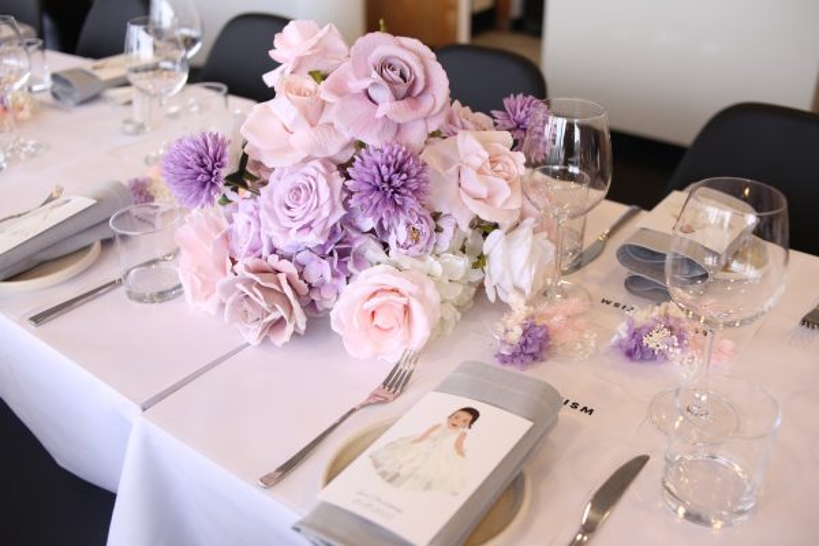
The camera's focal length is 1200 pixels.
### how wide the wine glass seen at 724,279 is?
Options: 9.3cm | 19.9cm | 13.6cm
9.3cm

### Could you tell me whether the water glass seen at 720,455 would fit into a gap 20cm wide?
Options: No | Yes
Yes

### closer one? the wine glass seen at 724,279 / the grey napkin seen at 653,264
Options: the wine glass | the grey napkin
the wine glass

